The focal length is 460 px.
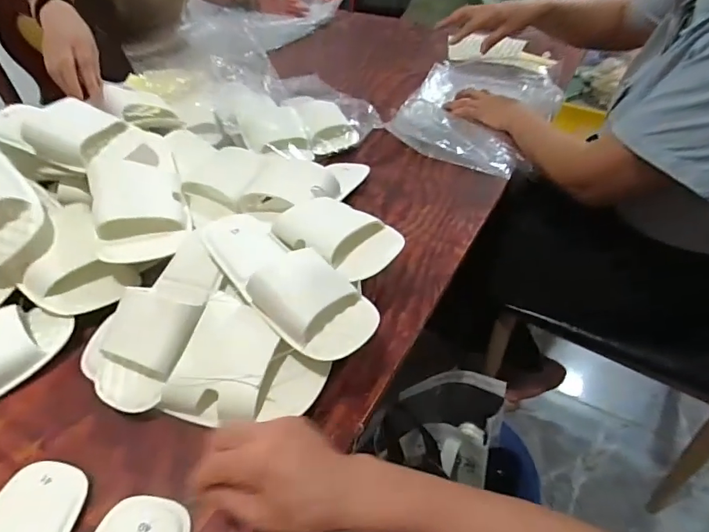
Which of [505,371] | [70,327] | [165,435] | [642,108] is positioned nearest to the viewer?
[165,435]

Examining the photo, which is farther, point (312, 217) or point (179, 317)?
point (312, 217)

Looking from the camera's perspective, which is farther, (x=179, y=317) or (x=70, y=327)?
(x=70, y=327)

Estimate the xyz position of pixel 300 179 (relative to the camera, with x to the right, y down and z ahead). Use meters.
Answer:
(-0.074, -0.118, 0.634)

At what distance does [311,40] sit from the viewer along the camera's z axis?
4.356 feet

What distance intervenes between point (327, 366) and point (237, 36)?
84.2 centimetres

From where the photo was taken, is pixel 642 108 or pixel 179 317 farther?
pixel 642 108

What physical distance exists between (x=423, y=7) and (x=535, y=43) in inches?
52.88

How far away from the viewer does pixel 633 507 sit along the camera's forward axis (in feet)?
3.326

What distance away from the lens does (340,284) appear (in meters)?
0.484

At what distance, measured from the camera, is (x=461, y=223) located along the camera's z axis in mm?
675

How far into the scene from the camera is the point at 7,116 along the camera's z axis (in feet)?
2.300

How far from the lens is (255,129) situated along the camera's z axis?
795 millimetres

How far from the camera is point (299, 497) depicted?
1.026ft

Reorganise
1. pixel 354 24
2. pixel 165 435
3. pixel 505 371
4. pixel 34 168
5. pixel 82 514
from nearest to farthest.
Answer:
pixel 82 514 → pixel 165 435 → pixel 34 168 → pixel 505 371 → pixel 354 24

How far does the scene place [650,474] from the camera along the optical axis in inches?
41.86

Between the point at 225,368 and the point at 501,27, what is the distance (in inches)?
29.20

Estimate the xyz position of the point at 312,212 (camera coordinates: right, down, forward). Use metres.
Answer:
(-0.050, -0.065, 0.562)

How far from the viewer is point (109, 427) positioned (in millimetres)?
454

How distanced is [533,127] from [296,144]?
42.1 cm

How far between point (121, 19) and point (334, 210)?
1007mm

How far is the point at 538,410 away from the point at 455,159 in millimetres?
751

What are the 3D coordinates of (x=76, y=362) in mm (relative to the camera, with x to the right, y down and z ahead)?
(-304, 105, 508)
